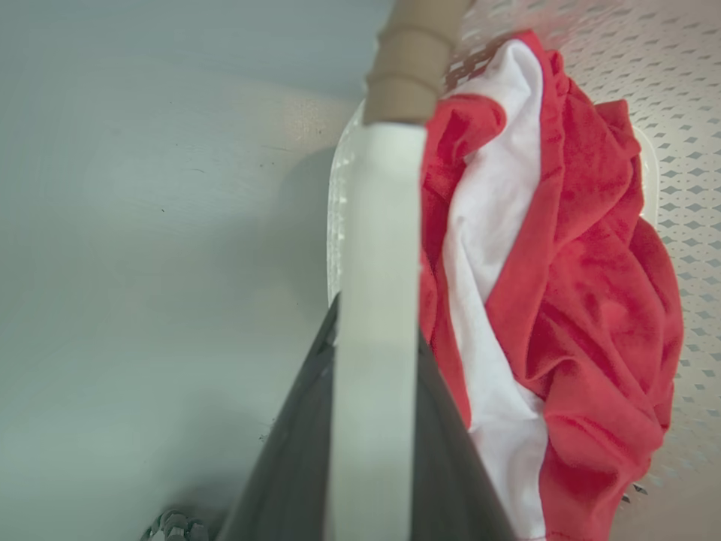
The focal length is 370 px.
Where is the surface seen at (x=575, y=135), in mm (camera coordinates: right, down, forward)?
(94, -59, 158)

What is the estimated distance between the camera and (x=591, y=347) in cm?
14.0

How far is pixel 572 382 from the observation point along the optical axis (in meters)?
0.13

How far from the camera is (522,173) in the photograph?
0.14 m

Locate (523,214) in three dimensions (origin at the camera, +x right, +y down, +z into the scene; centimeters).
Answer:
(6.1, -2.1, 13.5)

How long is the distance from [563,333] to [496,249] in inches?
1.68

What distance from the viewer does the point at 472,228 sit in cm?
12.7

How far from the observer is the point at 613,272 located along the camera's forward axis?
152mm

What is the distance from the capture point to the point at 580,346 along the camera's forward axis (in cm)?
13.8

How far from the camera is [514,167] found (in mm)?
133

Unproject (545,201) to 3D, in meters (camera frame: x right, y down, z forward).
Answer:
(0.069, -0.025, 0.135)

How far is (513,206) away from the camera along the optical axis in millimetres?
134

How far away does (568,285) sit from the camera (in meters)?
0.15

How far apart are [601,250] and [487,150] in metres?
0.07
